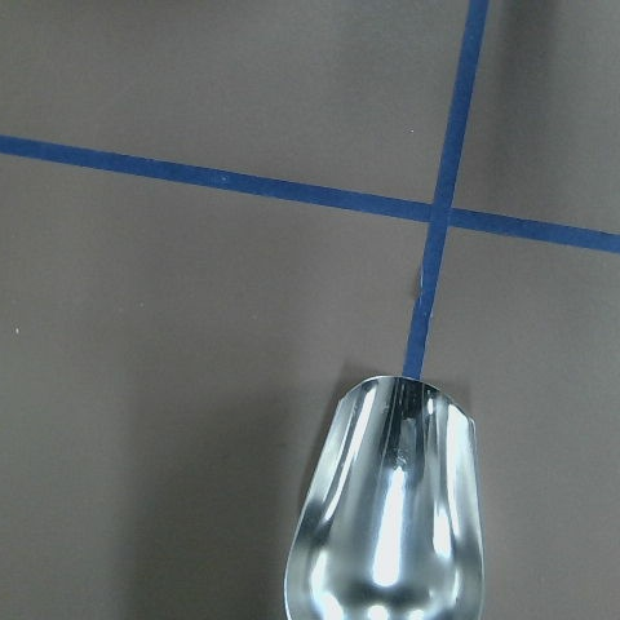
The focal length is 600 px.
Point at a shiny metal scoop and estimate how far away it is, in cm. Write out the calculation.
Position in the image: (388, 539)
Edge pixels: (306, 497), (478, 497)
Apparent span = 478 − 306 = 172 px
Actual span ≈ 8.8 cm
Depth = focal length × actual span / apparent span = 600 × 8.8 / 172 = 30.7 cm
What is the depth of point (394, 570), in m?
0.295
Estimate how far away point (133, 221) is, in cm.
32.8
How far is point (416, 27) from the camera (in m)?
0.316
